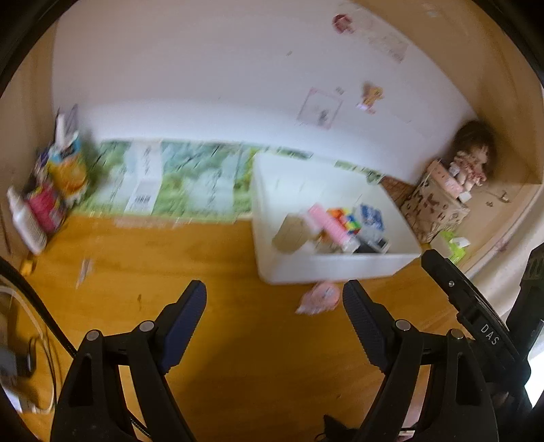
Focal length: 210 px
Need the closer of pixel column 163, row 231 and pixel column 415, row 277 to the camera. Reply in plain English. Looks like pixel column 163, row 231.
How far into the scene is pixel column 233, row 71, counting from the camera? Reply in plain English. Looks like 26.5 cm.
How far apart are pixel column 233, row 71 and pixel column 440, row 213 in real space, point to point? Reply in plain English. Straight line: 60.2 cm.
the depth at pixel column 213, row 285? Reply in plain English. About 28.3 cm from the camera.
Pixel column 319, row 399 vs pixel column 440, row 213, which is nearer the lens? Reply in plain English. Pixel column 319, row 399 is closer to the camera.
